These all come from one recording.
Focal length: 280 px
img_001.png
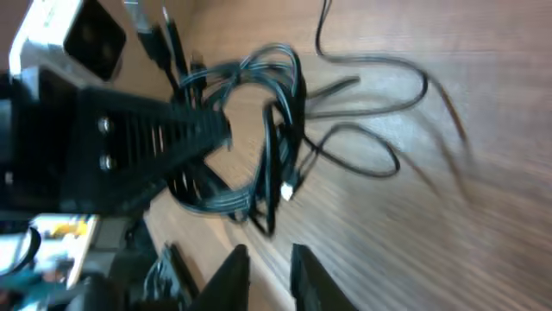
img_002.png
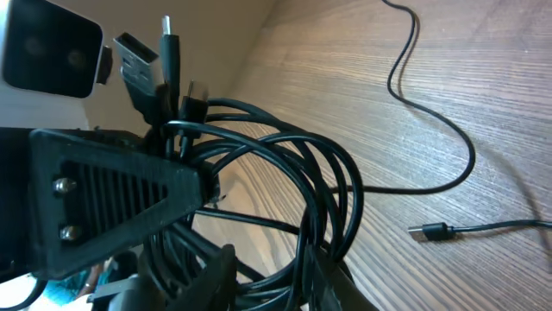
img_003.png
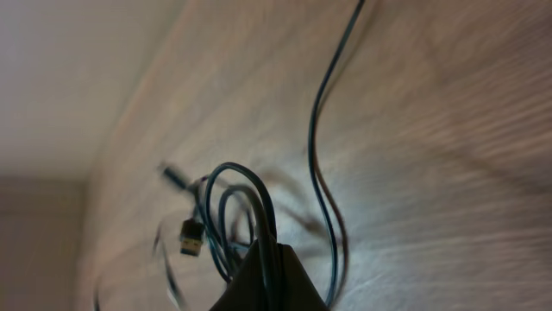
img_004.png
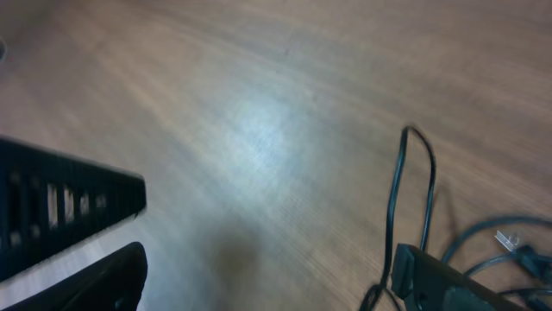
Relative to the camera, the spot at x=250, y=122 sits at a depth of 30 centimetres.
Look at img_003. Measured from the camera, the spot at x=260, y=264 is 8 centimetres away.
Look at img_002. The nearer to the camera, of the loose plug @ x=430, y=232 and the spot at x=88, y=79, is the spot at x=88, y=79.
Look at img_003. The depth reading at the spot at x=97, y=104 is 64 centimetres.
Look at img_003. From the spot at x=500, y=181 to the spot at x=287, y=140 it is 13 centimetres.
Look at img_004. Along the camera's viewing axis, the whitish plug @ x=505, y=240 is 19 centimetres out.
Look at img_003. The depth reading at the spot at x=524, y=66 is 12 centimetres.
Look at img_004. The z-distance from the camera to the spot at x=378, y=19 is 30 centimetres.
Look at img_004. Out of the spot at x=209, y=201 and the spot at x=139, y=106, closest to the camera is the spot at x=209, y=201.
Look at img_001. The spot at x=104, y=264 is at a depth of 189 centimetres.
